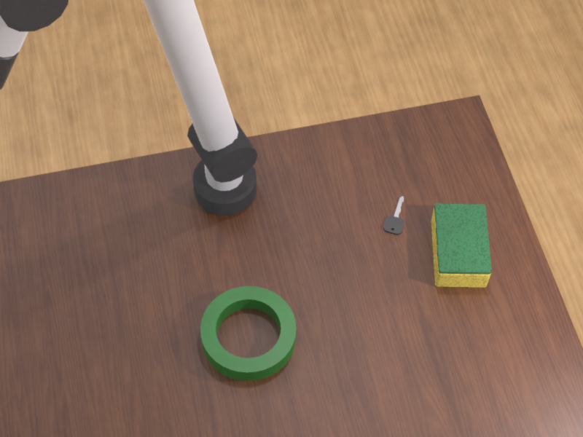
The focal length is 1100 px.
- What is the distance between the camera and the point at (254, 347) in meters? Digits only.
= 1.29
- What is the distance between the camera and the sponge seen at (460, 245) in meters? Digits only.
= 1.32
- What is the distance between the camera and the key seen at (395, 221) in meters? Digits only.
= 1.38
